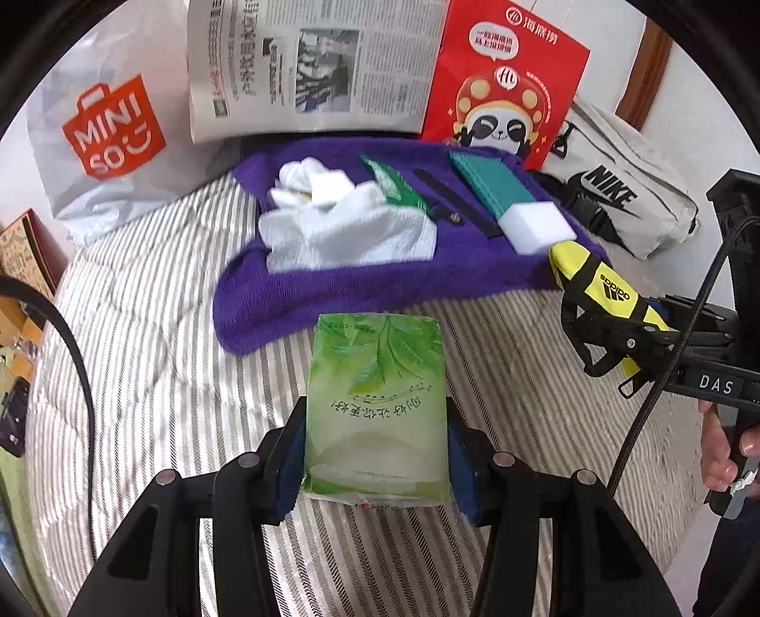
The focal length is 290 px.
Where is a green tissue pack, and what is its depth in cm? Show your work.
Location: (375, 403)
Opposite edges: (307, 409), (445, 411)
Size in pixels = sqrt((445 - 307)^2 + (411 - 409)^2) = 138 px
Actual size: about 5.0 cm
Depth = focal length * actual size / size in pixels = 290 * 5.0 / 138 = 10.5 cm
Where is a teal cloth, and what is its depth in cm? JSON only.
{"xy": [489, 178], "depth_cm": 28.7}
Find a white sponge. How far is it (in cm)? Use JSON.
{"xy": [531, 228], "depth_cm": 23.0}
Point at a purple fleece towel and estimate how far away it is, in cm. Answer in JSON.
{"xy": [260, 307], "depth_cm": 15.6}
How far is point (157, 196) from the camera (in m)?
0.217
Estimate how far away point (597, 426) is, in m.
0.172
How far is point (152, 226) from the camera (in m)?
0.217
